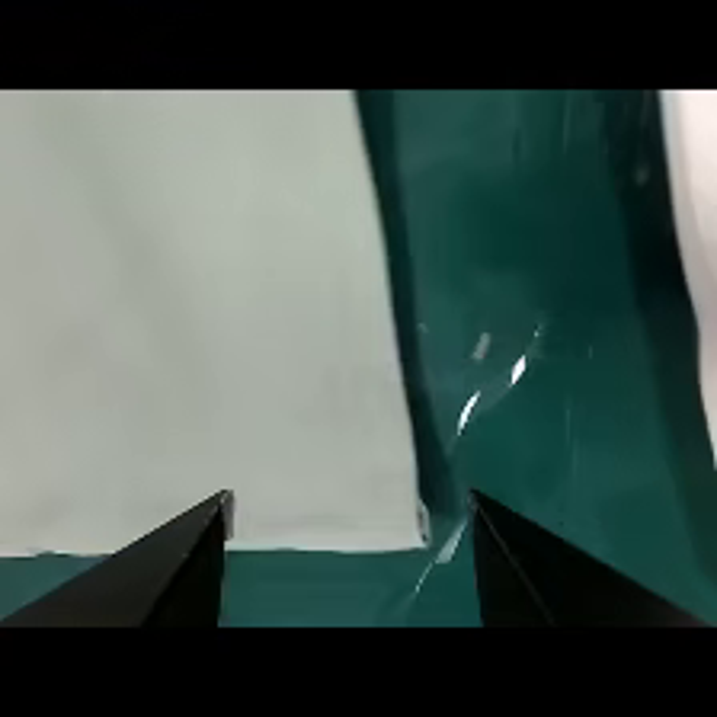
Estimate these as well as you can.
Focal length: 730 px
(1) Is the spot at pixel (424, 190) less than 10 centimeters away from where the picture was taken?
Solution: no
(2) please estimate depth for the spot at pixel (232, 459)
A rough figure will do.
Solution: 26 centimeters
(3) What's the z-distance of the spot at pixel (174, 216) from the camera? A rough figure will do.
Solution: 23 centimeters
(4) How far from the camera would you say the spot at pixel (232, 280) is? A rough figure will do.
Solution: 23 centimeters
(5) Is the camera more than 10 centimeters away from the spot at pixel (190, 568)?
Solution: yes
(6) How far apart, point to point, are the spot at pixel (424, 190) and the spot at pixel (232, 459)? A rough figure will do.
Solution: 12 centimeters
